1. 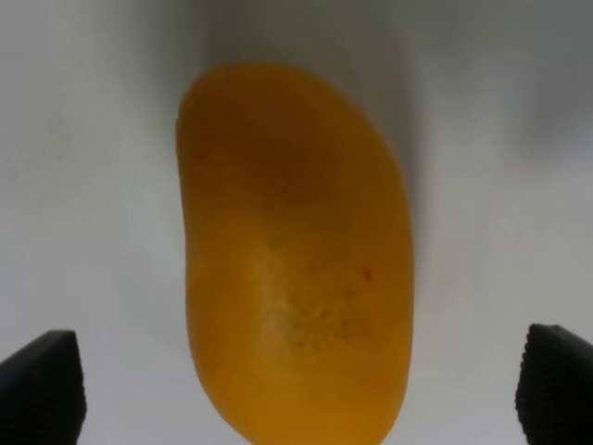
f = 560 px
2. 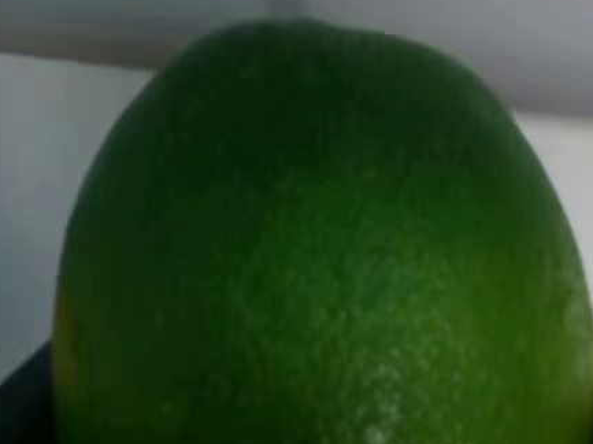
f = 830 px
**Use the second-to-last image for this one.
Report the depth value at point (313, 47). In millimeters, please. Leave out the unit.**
156

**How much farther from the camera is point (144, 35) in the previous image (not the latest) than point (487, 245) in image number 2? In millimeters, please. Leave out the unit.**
75

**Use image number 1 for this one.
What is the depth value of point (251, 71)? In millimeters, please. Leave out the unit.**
128

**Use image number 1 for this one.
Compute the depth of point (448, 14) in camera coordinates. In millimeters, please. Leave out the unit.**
153

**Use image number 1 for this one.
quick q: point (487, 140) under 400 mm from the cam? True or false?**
True

